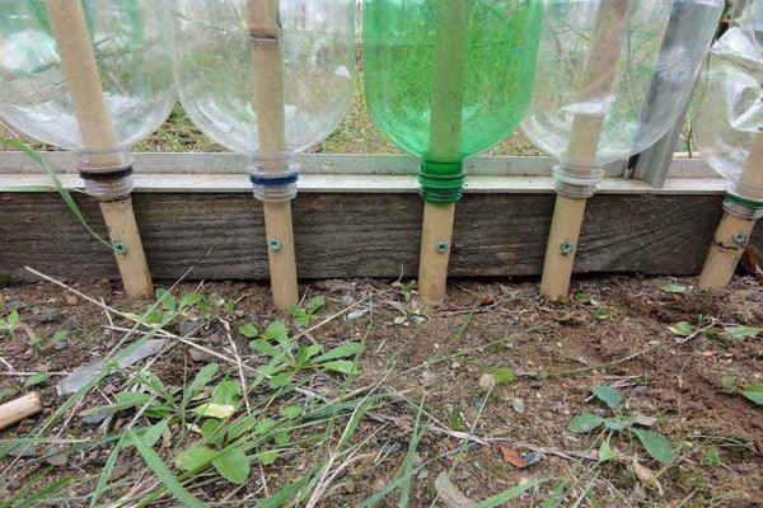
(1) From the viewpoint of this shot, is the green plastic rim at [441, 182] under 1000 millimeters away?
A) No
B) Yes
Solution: B
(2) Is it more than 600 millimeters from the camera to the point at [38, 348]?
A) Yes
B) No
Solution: B
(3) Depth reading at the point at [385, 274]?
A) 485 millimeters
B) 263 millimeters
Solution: A
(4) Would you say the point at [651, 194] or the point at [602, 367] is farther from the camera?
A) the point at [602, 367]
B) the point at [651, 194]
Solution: B
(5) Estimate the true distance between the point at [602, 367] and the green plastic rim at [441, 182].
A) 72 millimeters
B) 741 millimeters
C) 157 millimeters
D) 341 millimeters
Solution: C
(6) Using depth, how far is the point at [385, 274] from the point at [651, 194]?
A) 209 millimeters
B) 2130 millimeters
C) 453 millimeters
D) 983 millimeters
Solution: A
